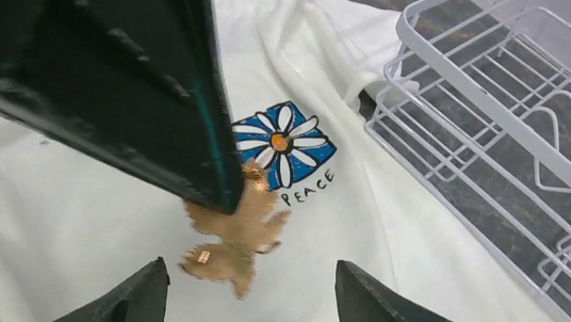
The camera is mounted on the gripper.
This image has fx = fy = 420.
I need to move sideways to line up with the garment at [32, 227], and the move is 5.2 in left.
The distance from the camera to the garment at [32, 227] is 9.8 in.
